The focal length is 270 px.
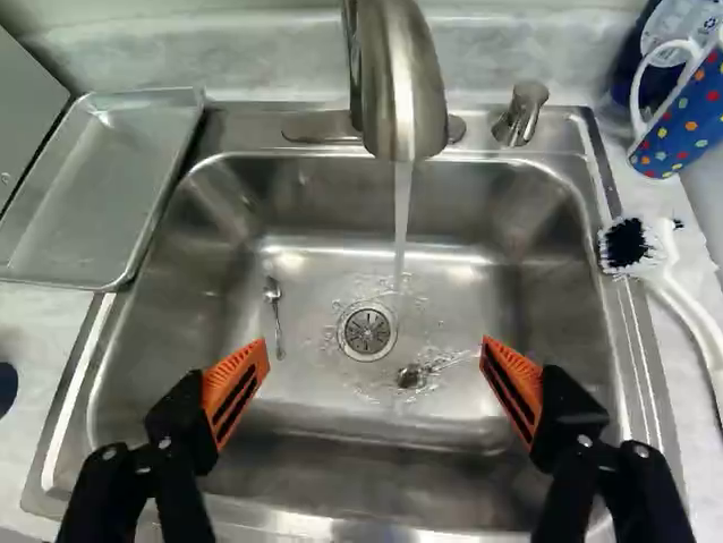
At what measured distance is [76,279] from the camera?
1.085 ft

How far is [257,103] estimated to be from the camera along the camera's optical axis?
434mm

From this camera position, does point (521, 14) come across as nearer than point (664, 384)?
No

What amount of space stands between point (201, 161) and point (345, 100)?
0.229 metres

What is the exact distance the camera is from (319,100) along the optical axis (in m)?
0.426

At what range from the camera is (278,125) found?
413mm

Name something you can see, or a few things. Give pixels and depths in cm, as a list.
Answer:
- white brush (669, 283): 25.1 cm
- faucet (406, 83): 14.4 cm
- metal tray (99, 186): 39.7 cm

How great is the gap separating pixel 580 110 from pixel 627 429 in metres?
0.411

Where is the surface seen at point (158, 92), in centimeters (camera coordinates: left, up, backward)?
(31.4, 27.7, -43.3)

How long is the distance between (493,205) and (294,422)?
1.567ft

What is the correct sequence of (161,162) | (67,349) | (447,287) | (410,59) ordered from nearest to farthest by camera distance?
(410,59)
(67,349)
(161,162)
(447,287)

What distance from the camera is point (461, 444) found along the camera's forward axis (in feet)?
1.243

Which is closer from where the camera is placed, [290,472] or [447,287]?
[290,472]

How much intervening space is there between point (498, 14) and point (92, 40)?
0.560m

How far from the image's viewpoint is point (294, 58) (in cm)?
39.4

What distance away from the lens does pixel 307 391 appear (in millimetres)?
471

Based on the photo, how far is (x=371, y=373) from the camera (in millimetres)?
476

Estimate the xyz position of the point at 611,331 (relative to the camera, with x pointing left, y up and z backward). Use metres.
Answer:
(-0.259, -0.062, -0.264)
